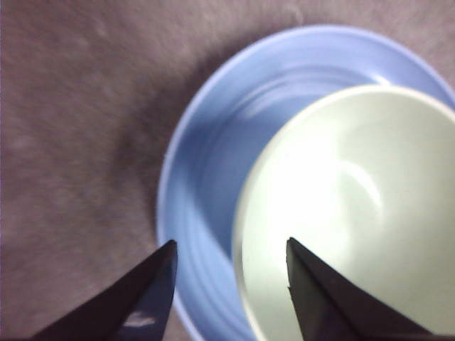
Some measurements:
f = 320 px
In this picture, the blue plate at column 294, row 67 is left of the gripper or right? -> right
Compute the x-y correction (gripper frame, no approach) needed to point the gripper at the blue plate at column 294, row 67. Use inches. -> 1.3 in to the right, 2.4 in up
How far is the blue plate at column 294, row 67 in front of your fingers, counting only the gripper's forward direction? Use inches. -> 3.3 in
